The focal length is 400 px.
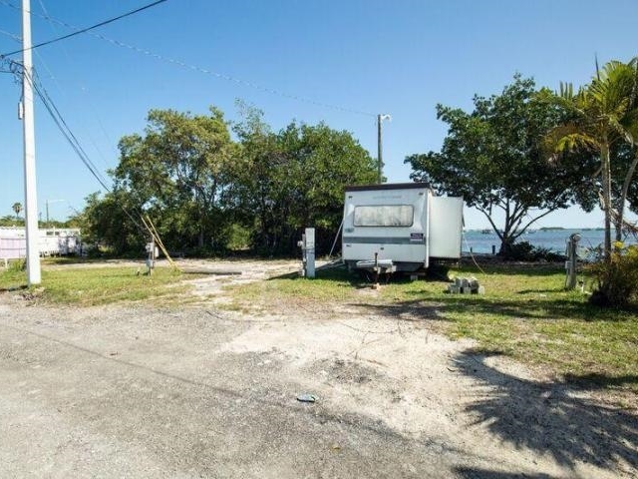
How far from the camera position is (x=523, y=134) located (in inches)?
656

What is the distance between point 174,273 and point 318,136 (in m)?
11.5

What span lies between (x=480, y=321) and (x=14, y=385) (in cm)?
607

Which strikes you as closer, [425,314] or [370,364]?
[370,364]

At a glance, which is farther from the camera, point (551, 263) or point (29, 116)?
point (551, 263)

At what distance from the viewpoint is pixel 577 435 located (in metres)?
3.00

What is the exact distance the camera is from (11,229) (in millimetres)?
30708

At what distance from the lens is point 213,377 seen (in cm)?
415

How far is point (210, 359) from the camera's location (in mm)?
4734

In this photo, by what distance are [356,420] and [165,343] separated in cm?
325

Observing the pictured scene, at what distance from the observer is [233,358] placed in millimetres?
4752

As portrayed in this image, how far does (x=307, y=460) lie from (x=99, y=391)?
236 cm

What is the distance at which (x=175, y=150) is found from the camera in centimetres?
2227

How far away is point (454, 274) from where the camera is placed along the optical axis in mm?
12248

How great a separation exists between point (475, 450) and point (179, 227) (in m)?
21.6

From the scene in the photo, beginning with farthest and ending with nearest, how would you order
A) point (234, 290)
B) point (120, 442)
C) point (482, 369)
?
point (234, 290) > point (482, 369) > point (120, 442)

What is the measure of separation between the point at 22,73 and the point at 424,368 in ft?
42.3

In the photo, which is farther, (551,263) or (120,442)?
(551,263)

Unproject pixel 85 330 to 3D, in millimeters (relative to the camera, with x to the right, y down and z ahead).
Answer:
(-3775, 1472, 6283)

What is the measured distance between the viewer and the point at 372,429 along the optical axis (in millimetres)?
3124

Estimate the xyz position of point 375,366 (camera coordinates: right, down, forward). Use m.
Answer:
(0.62, 1.42, 4.45)

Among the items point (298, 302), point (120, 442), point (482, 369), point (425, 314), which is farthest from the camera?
point (298, 302)

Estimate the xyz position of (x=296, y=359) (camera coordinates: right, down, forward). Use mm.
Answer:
(-268, 1421, 4697)
